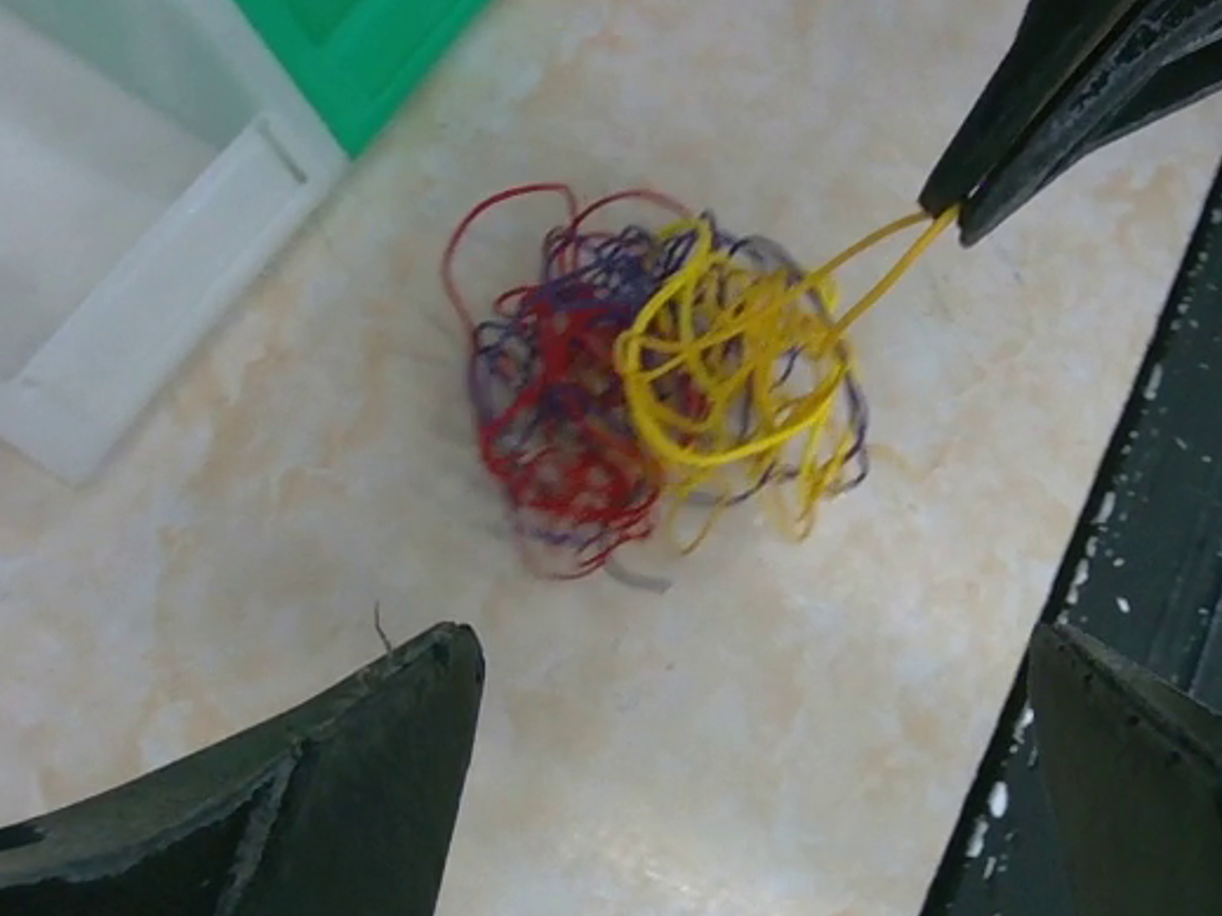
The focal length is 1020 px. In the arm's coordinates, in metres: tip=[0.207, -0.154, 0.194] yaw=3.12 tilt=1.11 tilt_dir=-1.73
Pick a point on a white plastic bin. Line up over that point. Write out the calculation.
White plastic bin: pixel (38, 154)
Going straight down, the gripper lands at: (594, 703)
Error right in the image ~ -0.173 m
Error up in the image ~ 0.156 m
Image right, in the arm's axes = (cos(yaw), sin(yaw)) = (cos(3.12), sin(3.12)) = (-1.000, 0.022)
Image up, in the arm's axes = (-sin(yaw), cos(yaw)) = (-0.022, -1.000)
Move = error right * image right + error up * image up = -0.173 * (-1.000, 0.022) + 0.156 * (-0.022, -1.000) = (0.170, -0.160) m
Goal = tip + move = (0.207, -0.154) + (0.170, -0.160) = (0.377, -0.314) m
Distance to move = sqrt(0.170**2 + (-0.160)**2) = 0.233 m
Lined up to begin with (within 0.02 m)? 0.233 >= 0.02, so no
